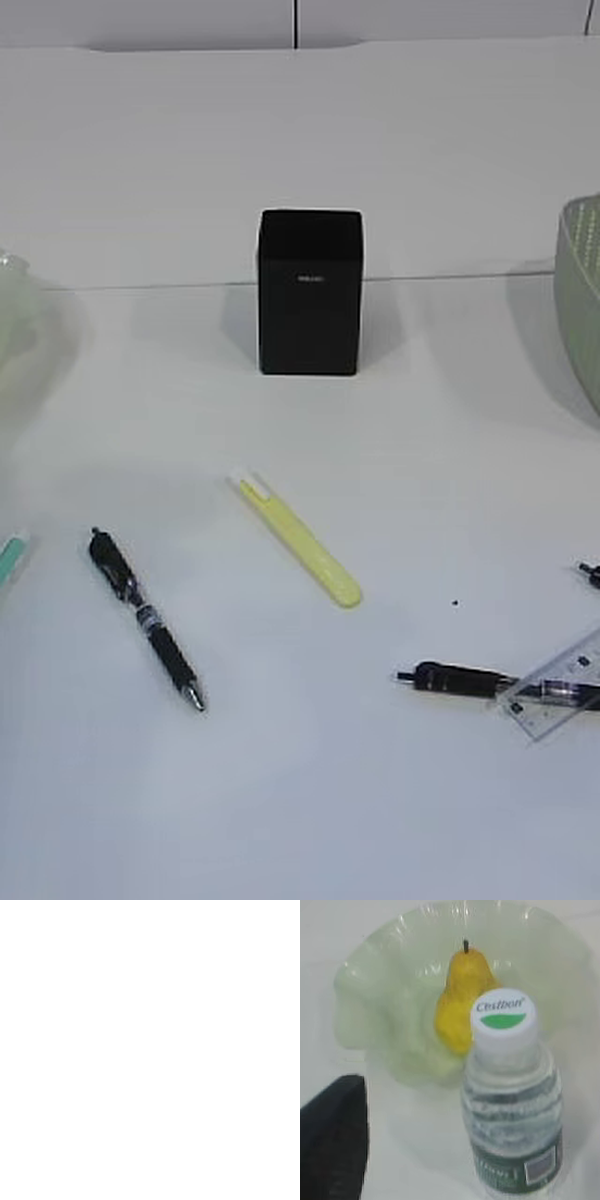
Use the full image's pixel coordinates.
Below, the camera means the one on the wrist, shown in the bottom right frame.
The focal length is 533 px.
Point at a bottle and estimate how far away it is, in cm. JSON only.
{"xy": [511, 1109], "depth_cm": 27.9}
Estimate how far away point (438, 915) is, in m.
0.515
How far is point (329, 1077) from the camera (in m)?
0.453
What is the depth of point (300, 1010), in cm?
51.0
